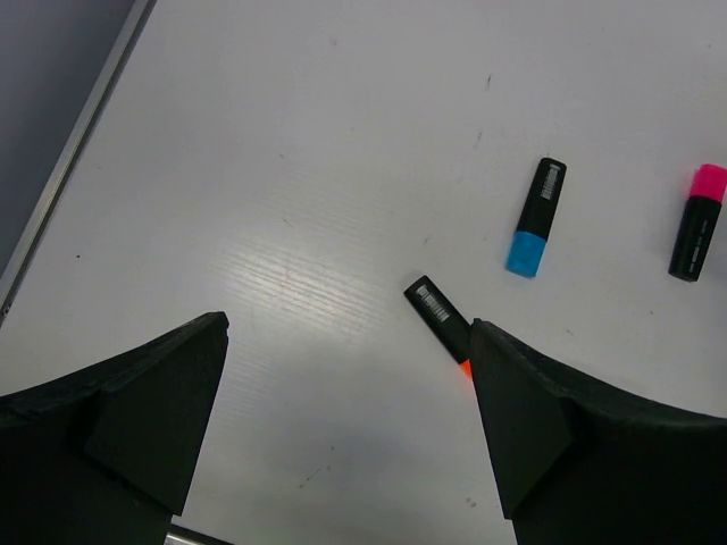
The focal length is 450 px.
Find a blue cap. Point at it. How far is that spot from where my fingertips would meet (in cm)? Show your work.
Where the fingertips would meet: pixel (345, 326), depth: about 14.9 cm
Blue cap: pixel (528, 246), depth: about 36.5 cm
Ahead = object depth - fingertip depth = 36.5 - 14.9 = 21.6 cm
Right of the fingertips: about 14.1 cm
Down from the fingertips: about -4.1 cm
Total distance = sqrt(ahead^2 + right^2 + down^2) = sqrt(21.6^2 + 14.1^2 + (-4.1)^2) = 26.1 cm
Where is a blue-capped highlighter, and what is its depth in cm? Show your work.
Location: (539, 212)
Edges: (519, 275), (554, 160)
Size in pixels = sqrt((554 - 519)^2 + (275 - 160)^2) = 120 px
Actual size: about 10.5 cm
Depth = focal length * actual size / size in pixels = 450 * 10.5 / 120 = 39.4 cm
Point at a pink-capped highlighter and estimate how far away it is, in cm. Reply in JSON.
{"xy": [702, 207], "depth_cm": 38.4}
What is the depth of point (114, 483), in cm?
8.4
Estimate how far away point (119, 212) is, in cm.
35.4
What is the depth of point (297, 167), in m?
0.371
